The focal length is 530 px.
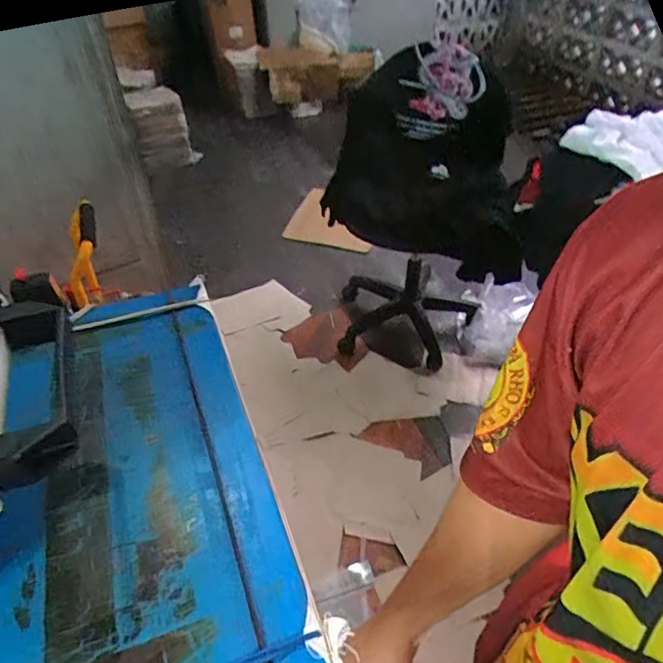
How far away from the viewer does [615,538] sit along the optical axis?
0.832 ft

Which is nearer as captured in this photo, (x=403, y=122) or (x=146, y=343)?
(x=146, y=343)

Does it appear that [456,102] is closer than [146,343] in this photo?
No

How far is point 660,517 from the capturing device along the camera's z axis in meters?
0.233

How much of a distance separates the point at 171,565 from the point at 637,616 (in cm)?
26.8

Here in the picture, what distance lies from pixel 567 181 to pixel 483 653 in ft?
2.944

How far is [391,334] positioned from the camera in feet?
6.112

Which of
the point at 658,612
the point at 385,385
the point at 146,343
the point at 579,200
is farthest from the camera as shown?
the point at 385,385

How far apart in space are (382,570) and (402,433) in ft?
1.442

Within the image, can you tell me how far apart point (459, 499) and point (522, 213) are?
87.1 centimetres

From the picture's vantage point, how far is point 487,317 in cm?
189.3

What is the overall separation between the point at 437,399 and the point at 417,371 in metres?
0.147

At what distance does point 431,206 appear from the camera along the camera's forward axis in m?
1.717

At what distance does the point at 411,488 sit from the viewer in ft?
4.862

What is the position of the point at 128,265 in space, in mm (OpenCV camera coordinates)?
(-586, -191, 1538)

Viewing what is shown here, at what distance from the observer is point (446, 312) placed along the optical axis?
77.10 inches

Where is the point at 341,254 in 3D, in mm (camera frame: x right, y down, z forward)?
(41, -319, 2204)

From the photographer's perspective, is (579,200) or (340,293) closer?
(579,200)

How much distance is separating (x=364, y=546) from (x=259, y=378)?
62.3cm

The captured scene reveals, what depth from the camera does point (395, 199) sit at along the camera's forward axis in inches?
64.47

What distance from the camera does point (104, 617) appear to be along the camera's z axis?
324mm

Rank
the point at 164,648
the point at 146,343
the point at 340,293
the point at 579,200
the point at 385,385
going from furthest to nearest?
the point at 340,293, the point at 385,385, the point at 579,200, the point at 146,343, the point at 164,648

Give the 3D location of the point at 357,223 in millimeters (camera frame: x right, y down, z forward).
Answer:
(77, -326, 1606)
